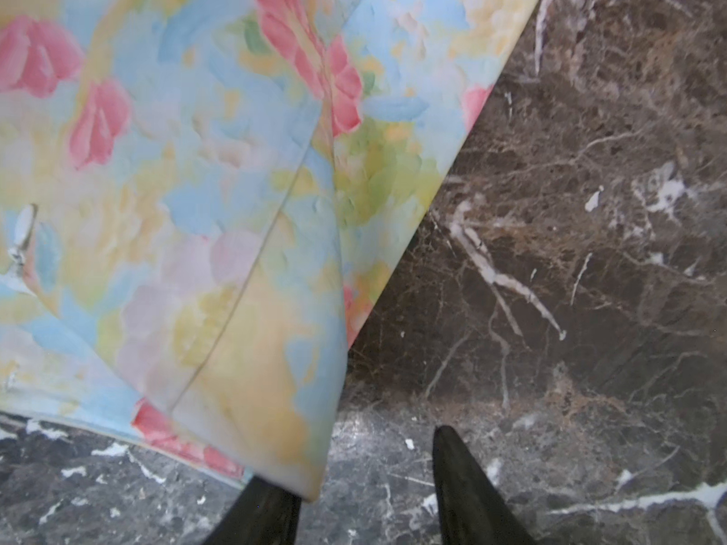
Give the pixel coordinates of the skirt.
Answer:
(264,401)

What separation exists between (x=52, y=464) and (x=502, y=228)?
0.719 feet

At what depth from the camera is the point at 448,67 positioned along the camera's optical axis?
0.143 metres

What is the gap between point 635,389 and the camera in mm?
164

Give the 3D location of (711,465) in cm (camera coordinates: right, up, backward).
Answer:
(19.9, -10.3, -17.1)

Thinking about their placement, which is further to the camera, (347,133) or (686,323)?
(686,323)

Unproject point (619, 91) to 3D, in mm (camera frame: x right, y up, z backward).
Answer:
(137, 90, -160)

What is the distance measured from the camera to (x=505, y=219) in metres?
0.152

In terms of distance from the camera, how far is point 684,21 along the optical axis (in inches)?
6.49

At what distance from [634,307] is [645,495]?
0.097 m

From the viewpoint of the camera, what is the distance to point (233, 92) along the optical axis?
0.098 m

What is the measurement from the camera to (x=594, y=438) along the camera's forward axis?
0.527ft

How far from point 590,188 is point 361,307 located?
0.134 m

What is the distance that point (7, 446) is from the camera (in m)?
0.124

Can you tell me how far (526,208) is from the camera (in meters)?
0.154

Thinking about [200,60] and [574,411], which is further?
[574,411]

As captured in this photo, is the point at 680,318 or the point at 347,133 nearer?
the point at 347,133

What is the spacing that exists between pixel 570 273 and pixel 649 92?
10.3cm
